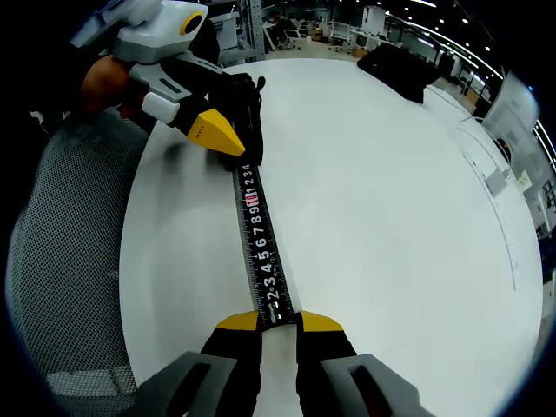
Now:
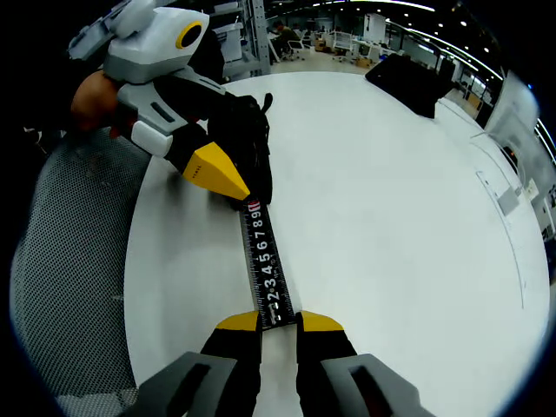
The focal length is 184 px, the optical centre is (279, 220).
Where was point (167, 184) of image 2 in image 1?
[164, 157]
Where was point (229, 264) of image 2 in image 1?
[222, 220]
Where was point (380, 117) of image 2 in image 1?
[368, 99]
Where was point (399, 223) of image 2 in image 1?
[383, 188]
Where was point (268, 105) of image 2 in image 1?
[261, 86]
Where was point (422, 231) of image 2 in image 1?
[406, 197]
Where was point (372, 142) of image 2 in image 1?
[358, 120]
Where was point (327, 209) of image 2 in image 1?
[314, 173]
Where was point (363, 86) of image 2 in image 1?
[355, 72]
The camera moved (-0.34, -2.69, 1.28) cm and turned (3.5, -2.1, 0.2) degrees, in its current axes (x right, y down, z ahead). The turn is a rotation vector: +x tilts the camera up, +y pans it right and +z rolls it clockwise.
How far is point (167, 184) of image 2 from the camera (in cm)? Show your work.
Same point in image 1: (164, 157)
Lens distortion: too large to triangulate
Depth ≈ 20.5 cm
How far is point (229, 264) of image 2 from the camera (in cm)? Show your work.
Same point in image 1: (222, 220)
Lens distortion: small
With the camera's turn undone = (222, 220) rotated by (-3.5, 2.1, -0.2) degrees = (229, 231)
Disparity in y = 231 − 264 = -33 px
Pixels from centre = 231 − 220 = 11 px
Depth = (focal length × move down − pixels from centre × move ahead) / disparity = (184 × (-2.69) − 11 × 1.28) / (-33) = (-494.96 − 14.08) / (-33) = -509.04 / (-33) = 15.4 cm
